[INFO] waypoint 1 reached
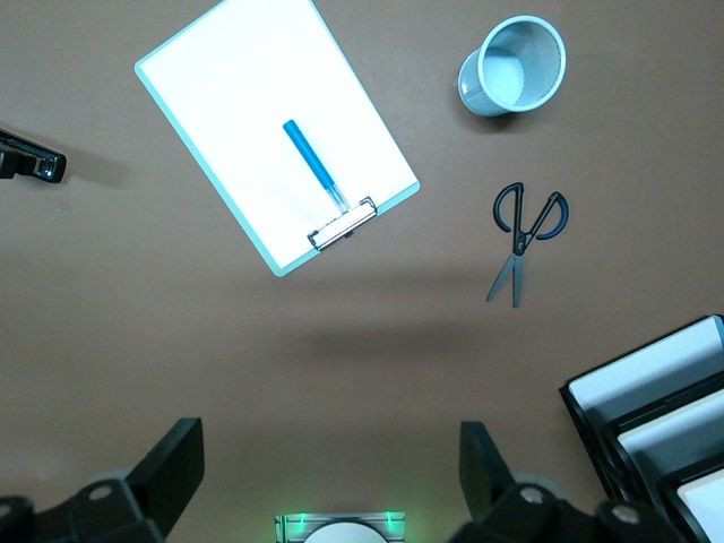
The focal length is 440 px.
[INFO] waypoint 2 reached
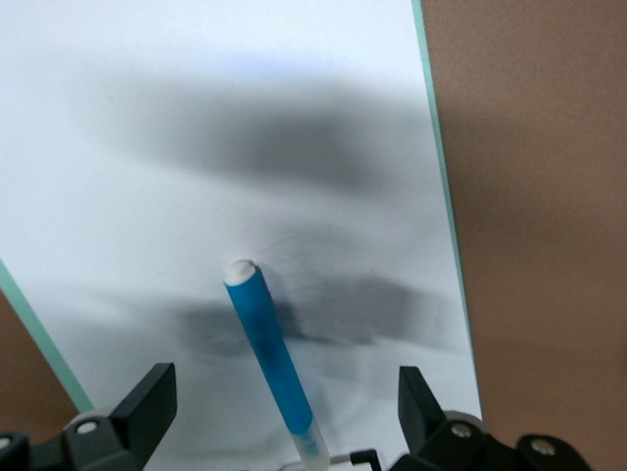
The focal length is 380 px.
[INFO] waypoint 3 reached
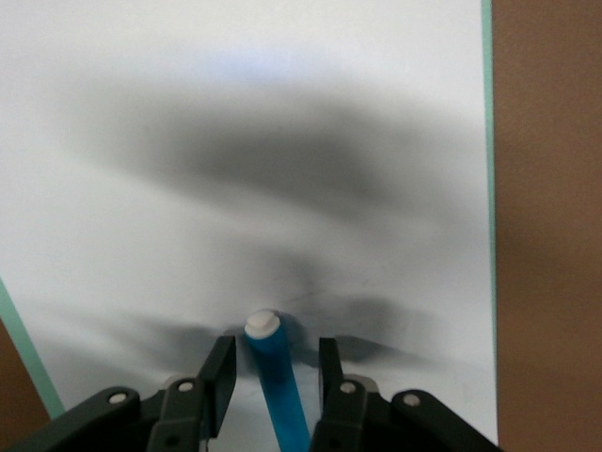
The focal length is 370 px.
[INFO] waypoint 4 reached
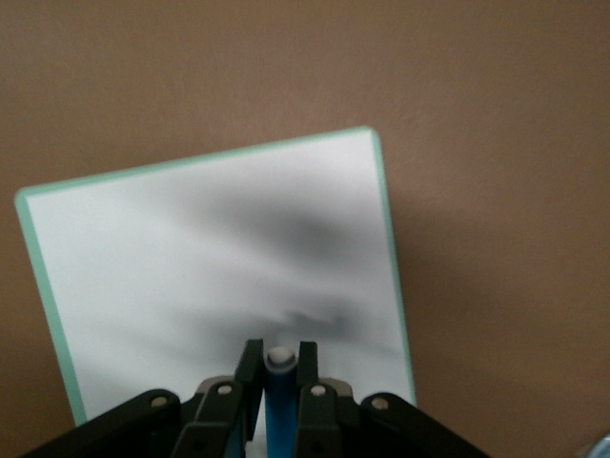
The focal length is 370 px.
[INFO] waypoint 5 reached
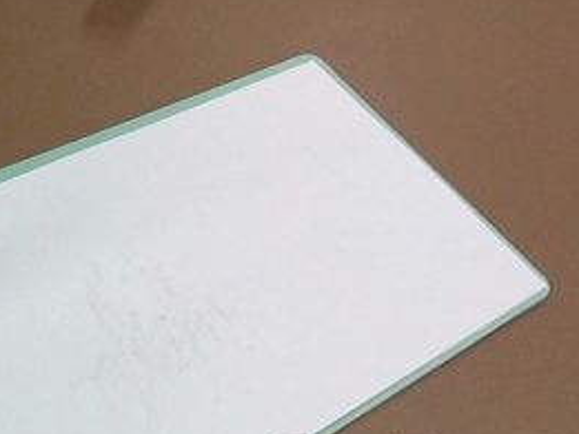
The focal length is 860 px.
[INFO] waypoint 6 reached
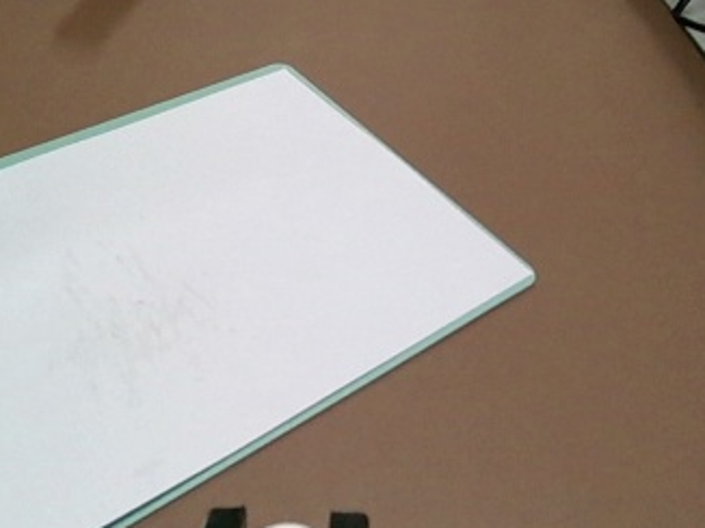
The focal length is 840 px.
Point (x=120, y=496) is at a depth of 310 millimetres.
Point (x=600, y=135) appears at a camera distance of 505 millimetres.
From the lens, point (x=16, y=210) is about 410 millimetres away.
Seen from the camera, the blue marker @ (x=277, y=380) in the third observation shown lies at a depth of 155 millimetres.
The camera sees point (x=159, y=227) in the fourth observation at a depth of 223 millimetres.
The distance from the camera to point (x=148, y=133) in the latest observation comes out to 463 millimetres.
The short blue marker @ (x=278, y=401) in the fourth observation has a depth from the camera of 141 millimetres.
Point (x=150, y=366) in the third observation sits 171 millimetres from the camera.
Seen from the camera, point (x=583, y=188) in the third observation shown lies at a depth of 141 millimetres.
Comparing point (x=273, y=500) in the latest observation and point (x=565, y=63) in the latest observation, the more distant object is point (x=565, y=63) in the latest observation.
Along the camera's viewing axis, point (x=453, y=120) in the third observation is 133 millimetres out.
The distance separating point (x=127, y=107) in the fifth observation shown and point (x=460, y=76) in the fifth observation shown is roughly 203 millimetres.
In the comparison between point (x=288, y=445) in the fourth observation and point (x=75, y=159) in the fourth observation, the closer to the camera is point (x=288, y=445) in the fourth observation.
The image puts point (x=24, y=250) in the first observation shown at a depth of 564 millimetres.
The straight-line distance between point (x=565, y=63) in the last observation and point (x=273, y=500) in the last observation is 370 millimetres.
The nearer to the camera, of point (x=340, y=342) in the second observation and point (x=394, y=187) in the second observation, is point (x=394, y=187) in the second observation.
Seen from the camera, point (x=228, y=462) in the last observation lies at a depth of 326 millimetres.
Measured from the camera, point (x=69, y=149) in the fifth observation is 485 millimetres away.
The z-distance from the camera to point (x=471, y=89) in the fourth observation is 209 millimetres.
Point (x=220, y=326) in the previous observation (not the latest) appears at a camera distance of 408 millimetres.
